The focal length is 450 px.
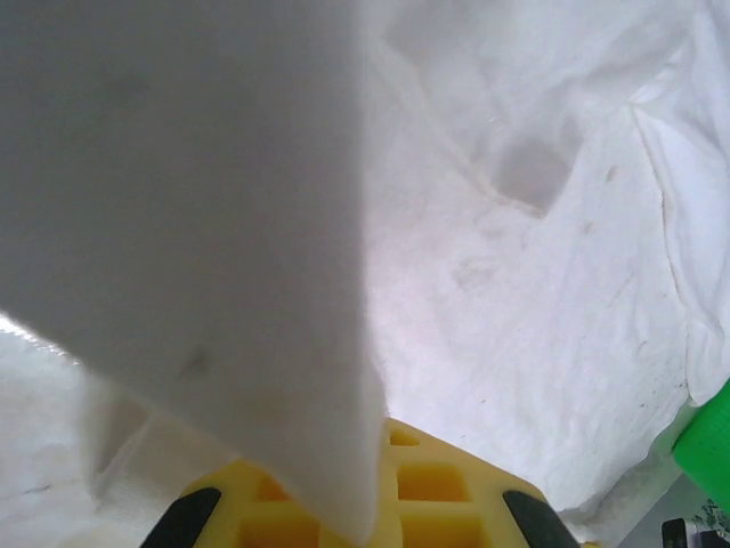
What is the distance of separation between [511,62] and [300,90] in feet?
0.234

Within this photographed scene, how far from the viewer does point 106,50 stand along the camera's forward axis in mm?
84

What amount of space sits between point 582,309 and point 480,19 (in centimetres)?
16.7

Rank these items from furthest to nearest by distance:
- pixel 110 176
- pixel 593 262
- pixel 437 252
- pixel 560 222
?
pixel 593 262
pixel 560 222
pixel 437 252
pixel 110 176

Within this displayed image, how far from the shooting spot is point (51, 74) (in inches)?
3.22

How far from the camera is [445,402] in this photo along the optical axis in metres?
0.208

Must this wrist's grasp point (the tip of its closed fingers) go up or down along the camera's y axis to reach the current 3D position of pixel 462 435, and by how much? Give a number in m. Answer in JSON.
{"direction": "down", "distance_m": 0.047}

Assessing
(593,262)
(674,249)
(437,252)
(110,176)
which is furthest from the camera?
(674,249)

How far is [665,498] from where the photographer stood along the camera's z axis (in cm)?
71.4

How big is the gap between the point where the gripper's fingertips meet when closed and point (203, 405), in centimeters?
5.5

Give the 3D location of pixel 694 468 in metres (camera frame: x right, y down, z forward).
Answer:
(0.389, 0.220, 0.513)

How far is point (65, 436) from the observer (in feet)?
0.379

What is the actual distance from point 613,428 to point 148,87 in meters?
0.412

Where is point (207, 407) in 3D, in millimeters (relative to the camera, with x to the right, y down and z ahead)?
(-43, 36, 126)

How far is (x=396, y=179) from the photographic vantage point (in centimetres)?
13.4

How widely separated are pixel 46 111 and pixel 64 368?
59 millimetres

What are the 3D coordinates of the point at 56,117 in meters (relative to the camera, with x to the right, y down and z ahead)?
(-0.057, -0.031, 0.085)

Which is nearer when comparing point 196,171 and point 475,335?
point 196,171

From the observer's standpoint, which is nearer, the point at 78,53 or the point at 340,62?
the point at 78,53

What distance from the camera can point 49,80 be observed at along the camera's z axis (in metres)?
0.082

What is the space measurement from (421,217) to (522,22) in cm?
6.5

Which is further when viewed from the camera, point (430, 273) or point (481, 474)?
point (430, 273)

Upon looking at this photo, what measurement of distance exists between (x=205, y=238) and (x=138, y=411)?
0.176 ft

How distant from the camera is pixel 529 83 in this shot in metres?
0.145

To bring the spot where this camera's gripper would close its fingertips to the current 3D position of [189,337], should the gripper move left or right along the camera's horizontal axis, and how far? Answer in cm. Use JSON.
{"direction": "left", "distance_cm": 4.5}

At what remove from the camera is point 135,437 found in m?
0.127

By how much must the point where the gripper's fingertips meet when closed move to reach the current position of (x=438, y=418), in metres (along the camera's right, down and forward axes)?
(0.037, 0.032, 0.117)
